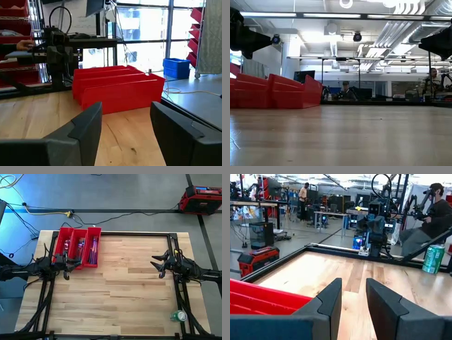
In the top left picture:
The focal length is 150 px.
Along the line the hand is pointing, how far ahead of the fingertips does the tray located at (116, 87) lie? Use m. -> 0.320 meters
